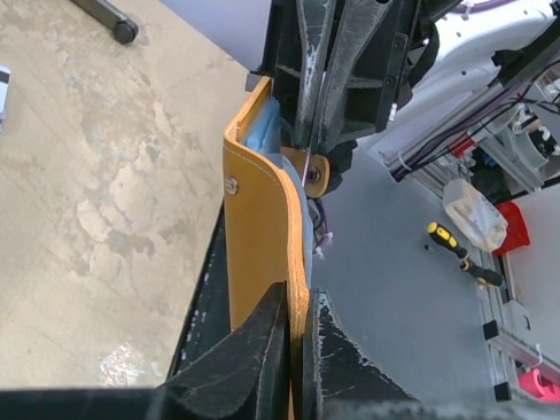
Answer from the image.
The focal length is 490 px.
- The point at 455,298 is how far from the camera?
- roughly 31.7 in
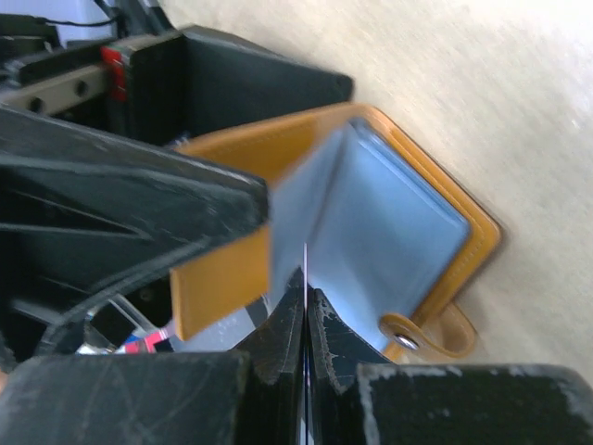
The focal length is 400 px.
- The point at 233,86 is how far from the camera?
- roughly 7.3 in
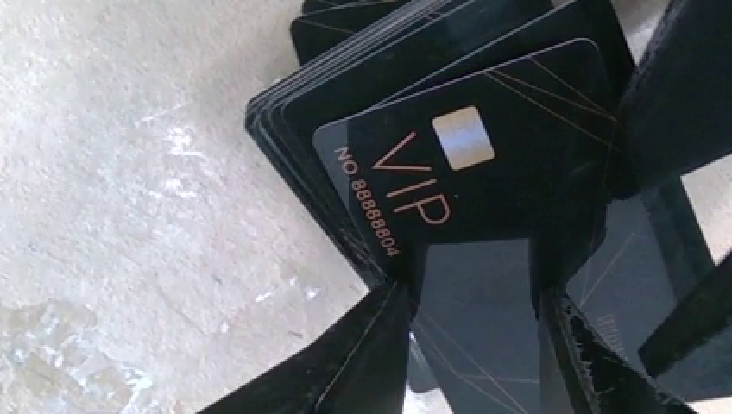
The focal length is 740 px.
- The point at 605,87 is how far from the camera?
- roughly 5.1 in
